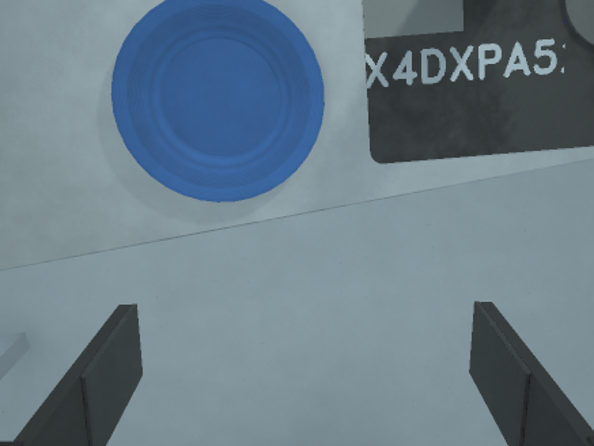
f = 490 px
For the fingertips to be even with the plate at (218, 95), the arm must advance 0.320 m.
In the plane normal to the approach direction, the tool must move to align with the plate at (218, 95) by 0.077 m left and 0.046 m up.
Compared with the fingertips, the spot at pixel (344, 151) sits off to the side by 0.036 m right.
Measured against the claw, the spot at pixel (400, 46) lies right.
The gap between the jaw tips and the spot at pixel (231, 201) is about 0.336 m.
